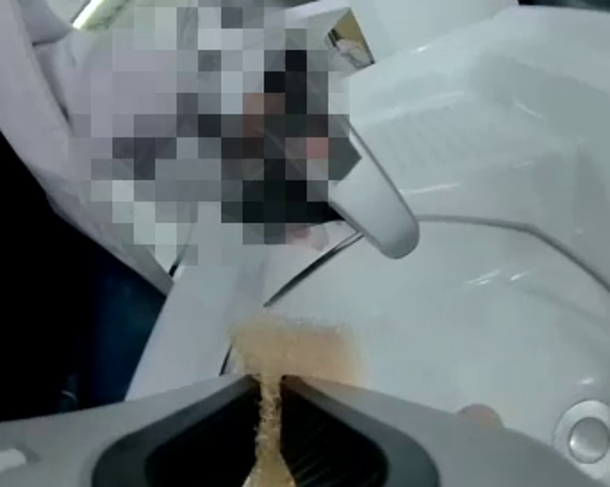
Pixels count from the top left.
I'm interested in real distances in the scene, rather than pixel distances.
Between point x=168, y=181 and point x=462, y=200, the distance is 22 cm.
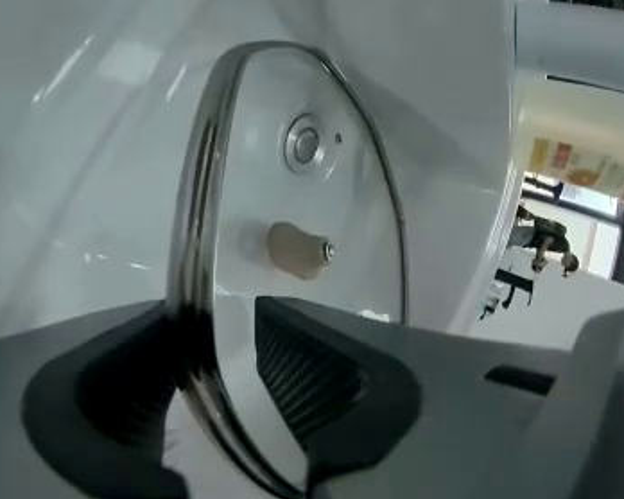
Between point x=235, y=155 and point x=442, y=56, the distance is 18 cm.
